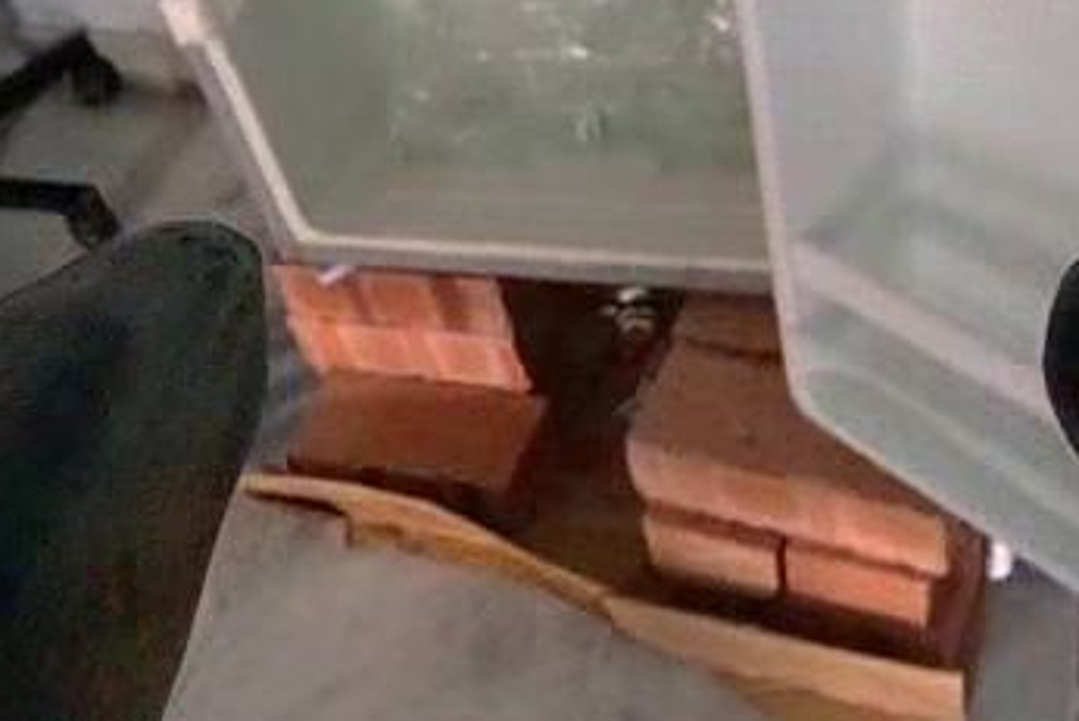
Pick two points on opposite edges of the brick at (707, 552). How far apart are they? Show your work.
Physical span ≈ 9.1 cm
Edges: (645, 537), (782, 571)
Span in pixels = sqrt((782 - 645)^2 + (571 - 537)^2) = 141 px
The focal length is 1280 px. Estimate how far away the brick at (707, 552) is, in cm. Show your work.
Depth = focal length * physical span / span in pixels = 1280 * 9.1 / 141 = 82.6 cm
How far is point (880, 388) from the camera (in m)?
0.598
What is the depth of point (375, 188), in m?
0.926
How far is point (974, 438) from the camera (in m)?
0.566
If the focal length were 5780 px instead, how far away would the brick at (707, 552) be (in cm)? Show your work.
Depth = focal length * physical span / span in pixels = 5780 * 9.1 / 141 = 373.0 cm
